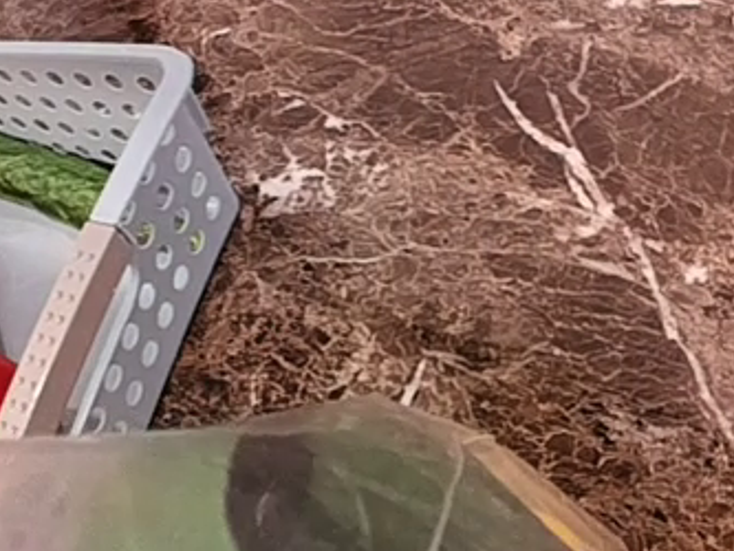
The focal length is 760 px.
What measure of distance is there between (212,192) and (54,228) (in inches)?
3.70

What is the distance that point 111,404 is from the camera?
0.230m

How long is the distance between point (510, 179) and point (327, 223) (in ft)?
0.233

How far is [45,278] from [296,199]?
0.374ft

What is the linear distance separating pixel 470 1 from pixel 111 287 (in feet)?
0.698

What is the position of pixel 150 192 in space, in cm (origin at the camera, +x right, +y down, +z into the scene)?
(-6.5, -2.5, 22.0)

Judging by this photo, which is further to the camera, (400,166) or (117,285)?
(400,166)

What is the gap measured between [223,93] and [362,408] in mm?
165

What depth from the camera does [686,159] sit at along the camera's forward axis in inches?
10.54

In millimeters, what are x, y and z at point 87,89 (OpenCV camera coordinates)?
(-104, -69, 262)

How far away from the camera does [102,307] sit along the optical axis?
0.205 m

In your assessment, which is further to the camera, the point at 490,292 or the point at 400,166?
the point at 400,166

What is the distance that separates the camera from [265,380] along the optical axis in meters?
0.263

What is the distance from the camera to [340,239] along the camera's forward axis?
11.15 inches

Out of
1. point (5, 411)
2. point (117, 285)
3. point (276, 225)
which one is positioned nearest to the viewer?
point (5, 411)

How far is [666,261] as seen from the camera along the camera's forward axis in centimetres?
25.1

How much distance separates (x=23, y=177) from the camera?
0.975 ft

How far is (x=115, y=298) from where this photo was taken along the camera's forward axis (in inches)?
8.75

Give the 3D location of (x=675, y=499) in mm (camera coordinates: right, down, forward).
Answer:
(95, 69, 213)

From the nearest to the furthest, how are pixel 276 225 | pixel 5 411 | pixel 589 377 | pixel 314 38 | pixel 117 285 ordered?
1. pixel 5 411
2. pixel 117 285
3. pixel 589 377
4. pixel 276 225
5. pixel 314 38

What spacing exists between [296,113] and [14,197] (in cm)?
12.8

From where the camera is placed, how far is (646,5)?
0.308 metres

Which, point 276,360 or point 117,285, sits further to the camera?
point 276,360
